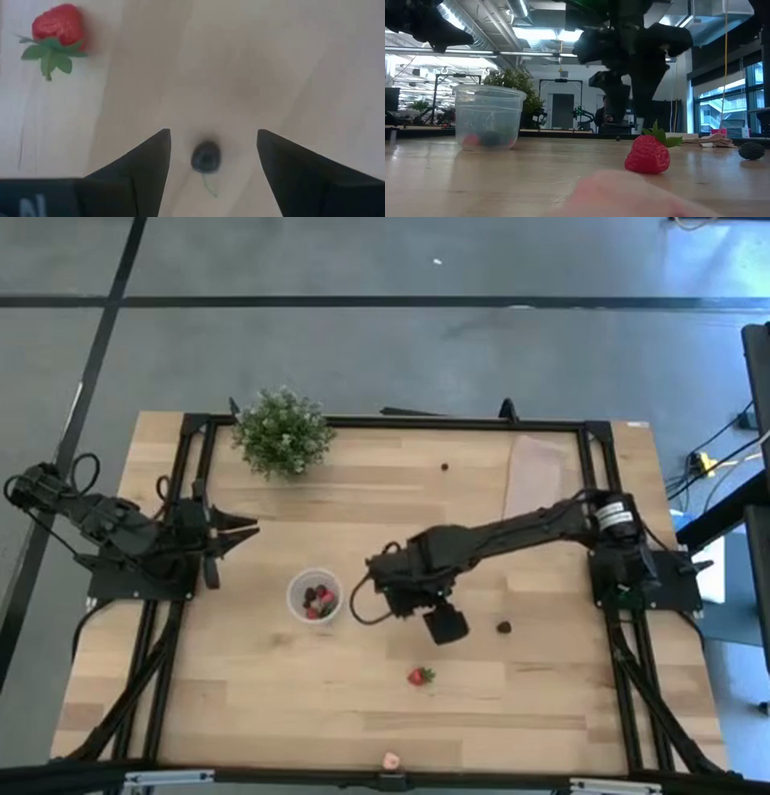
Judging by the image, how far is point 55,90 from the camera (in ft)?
0.534

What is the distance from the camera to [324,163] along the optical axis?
7.0 cm

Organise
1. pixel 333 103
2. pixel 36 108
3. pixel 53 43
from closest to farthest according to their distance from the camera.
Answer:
pixel 53 43 < pixel 333 103 < pixel 36 108

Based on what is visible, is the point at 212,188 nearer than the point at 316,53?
No

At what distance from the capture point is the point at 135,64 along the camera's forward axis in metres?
0.148

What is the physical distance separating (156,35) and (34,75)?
111 mm

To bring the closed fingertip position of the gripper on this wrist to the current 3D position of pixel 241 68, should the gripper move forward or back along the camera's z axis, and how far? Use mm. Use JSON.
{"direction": "forward", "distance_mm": 30}

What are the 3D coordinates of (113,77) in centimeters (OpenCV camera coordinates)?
(-6.2, -2.4, 15.3)

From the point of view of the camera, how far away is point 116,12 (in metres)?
0.140

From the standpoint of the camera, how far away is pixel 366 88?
0.437ft

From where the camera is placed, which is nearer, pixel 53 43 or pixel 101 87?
pixel 53 43

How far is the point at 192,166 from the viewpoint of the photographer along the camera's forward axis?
0.545 feet

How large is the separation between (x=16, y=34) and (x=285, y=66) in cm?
20.7

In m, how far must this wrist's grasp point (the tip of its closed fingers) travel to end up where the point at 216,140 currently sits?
0.050

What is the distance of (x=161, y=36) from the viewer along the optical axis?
0.140 m

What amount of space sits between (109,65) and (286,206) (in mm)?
146

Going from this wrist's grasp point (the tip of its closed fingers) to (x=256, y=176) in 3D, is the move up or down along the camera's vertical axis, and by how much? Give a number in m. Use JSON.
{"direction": "down", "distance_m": 0.039}

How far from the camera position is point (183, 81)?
0.484 feet

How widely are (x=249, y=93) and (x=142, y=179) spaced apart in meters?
0.100

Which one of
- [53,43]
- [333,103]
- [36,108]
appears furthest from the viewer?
[36,108]

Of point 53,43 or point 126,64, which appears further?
point 126,64

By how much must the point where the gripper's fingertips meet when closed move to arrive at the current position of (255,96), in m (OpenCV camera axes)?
(0.037, -0.027, 0.035)

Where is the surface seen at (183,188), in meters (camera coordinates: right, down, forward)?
(-0.008, 0.072, 0.174)

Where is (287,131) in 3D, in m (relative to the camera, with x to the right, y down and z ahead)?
(0.074, 0.018, 0.148)

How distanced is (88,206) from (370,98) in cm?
17.6

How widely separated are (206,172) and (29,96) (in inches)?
6.49

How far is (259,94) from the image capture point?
0.144 meters
